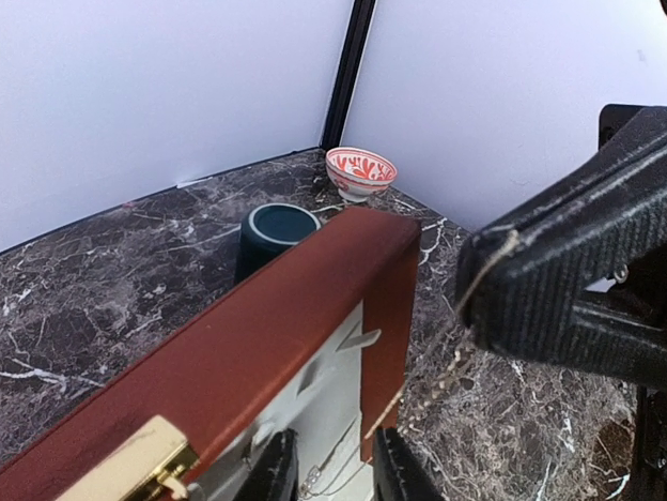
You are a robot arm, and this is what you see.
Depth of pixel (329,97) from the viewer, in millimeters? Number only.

723

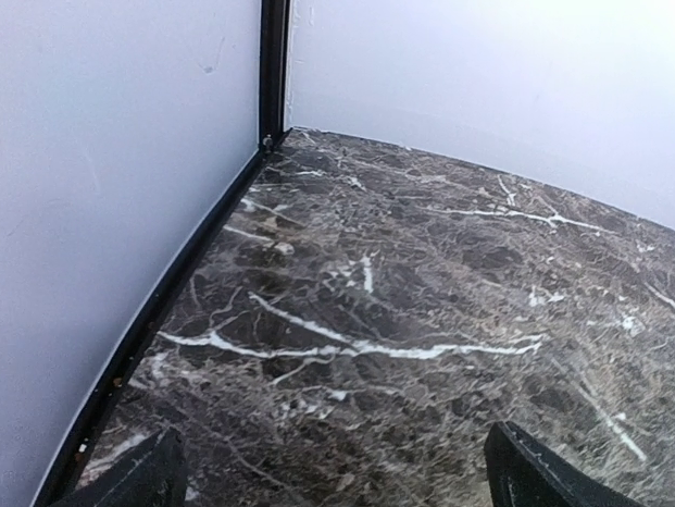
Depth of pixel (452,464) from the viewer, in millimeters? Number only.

187

